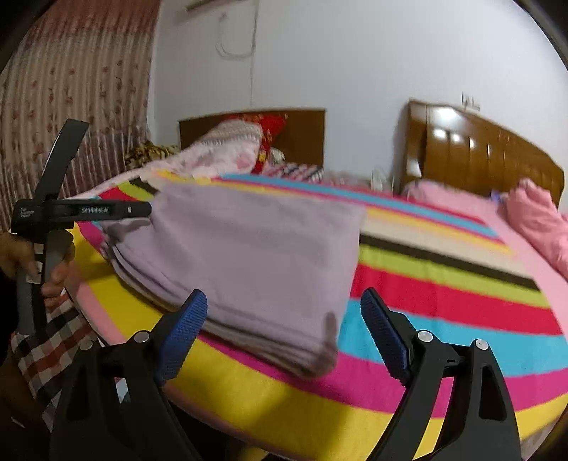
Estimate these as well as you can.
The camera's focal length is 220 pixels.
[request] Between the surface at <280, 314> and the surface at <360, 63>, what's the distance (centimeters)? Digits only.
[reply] 177.1
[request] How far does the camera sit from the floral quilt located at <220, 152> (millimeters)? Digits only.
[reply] 1316
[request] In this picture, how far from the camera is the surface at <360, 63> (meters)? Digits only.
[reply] 1.180
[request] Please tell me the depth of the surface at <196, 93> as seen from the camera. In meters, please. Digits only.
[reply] 1.722
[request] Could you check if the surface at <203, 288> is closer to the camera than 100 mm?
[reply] no
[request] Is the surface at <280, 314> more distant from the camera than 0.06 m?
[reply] yes
